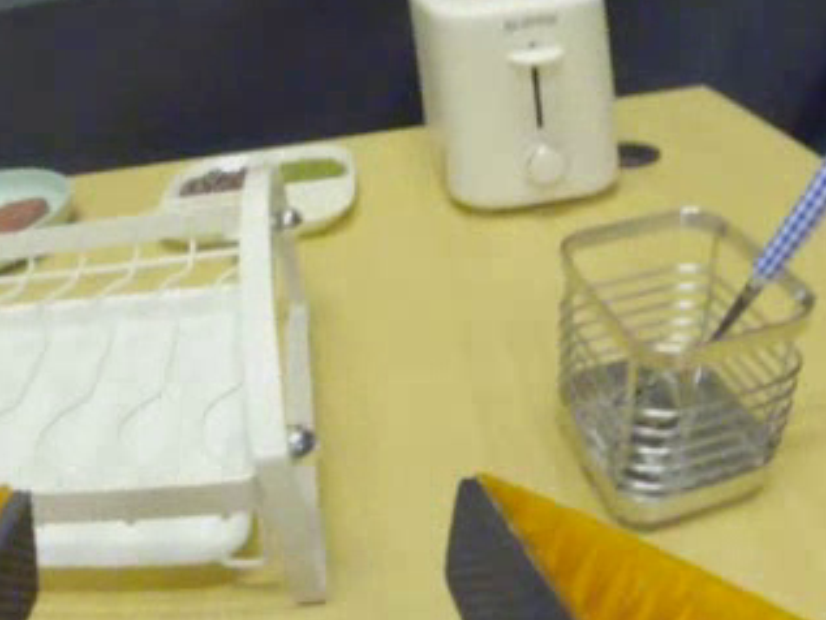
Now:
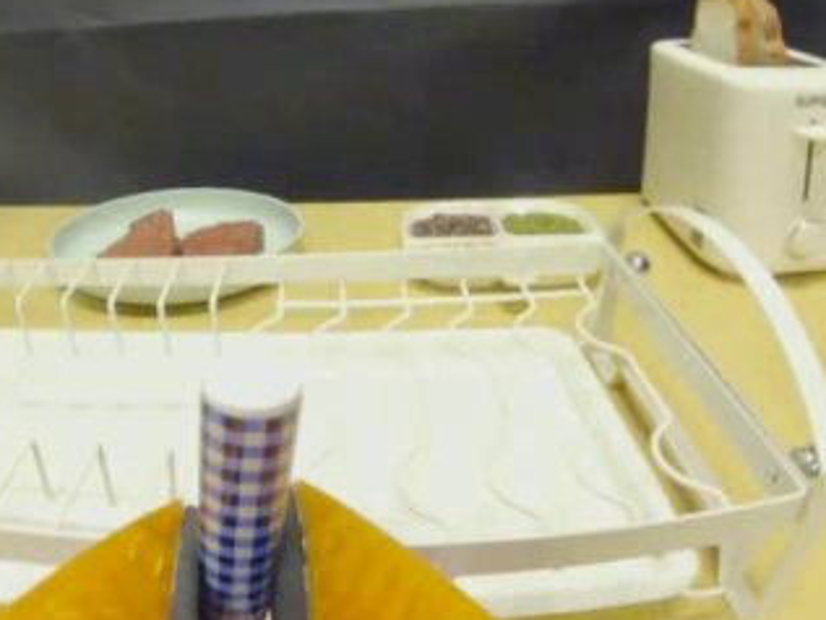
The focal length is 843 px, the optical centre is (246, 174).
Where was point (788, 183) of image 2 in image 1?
[515, 111]
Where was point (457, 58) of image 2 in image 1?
[243, 15]
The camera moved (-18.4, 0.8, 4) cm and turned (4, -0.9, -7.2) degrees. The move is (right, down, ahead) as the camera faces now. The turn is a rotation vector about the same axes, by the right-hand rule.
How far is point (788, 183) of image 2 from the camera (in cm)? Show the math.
In image 1: (515, 111)
Lens distortion: too large to triangulate
Depth: about 49.9 cm
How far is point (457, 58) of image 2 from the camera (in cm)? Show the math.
In image 1: (243, 15)
Lens distortion: too large to triangulate
Depth: about 83.2 cm
